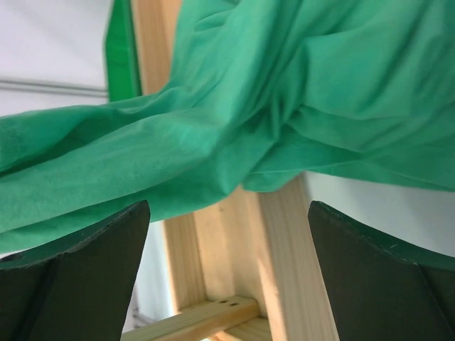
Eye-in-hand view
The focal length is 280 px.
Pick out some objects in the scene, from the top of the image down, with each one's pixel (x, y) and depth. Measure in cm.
1. green board: [123, 77]; 69.5 cm
2. green cloth: [259, 94]; 17.4 cm
3. wooden frame: [259, 247]; 21.2 cm

